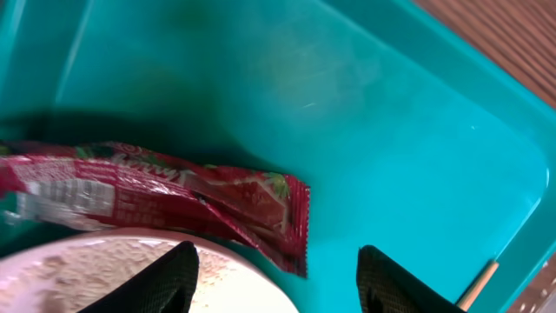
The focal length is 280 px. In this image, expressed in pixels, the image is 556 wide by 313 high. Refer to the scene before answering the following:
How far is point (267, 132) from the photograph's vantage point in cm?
13.9

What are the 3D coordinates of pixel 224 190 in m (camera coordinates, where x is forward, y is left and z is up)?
(0.126, 0.024, -0.015)

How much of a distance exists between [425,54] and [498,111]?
0.201 feet

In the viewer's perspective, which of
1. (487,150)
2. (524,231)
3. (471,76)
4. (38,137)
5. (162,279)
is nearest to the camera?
(162,279)

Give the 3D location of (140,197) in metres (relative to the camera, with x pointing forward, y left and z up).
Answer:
(0.129, 0.064, -0.019)

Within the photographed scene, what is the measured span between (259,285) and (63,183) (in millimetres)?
99

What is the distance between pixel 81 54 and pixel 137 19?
0.089 ft

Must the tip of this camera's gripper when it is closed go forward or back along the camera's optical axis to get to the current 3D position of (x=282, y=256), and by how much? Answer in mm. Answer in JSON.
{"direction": "forward", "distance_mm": 32}

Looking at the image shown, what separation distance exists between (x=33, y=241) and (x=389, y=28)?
190mm

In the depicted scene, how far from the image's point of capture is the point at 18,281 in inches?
4.81

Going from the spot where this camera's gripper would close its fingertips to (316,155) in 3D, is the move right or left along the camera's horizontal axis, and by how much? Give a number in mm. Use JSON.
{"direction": "right", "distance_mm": 20}

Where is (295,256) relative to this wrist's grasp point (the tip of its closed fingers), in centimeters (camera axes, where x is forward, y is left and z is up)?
(3.5, -0.9, -1.2)

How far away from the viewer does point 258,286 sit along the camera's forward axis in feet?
0.45

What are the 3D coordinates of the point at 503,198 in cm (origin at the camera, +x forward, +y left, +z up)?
(18.0, -14.5, -2.7)

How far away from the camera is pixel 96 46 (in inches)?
4.54

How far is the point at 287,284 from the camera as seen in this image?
168 millimetres

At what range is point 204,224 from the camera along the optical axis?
135mm

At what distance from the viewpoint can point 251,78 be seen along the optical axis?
0.13 m

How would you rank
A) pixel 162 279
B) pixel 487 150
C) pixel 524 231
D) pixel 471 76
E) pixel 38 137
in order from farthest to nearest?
1. pixel 524 231
2. pixel 487 150
3. pixel 471 76
4. pixel 38 137
5. pixel 162 279

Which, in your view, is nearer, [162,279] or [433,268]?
[162,279]

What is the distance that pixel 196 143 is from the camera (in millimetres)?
134

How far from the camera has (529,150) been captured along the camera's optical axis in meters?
0.17

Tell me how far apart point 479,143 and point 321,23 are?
11.7 centimetres

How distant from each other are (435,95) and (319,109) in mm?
65

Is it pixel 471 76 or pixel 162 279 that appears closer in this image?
pixel 162 279

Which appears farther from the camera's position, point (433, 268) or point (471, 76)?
point (433, 268)

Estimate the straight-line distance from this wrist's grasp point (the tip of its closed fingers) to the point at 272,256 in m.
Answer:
0.03
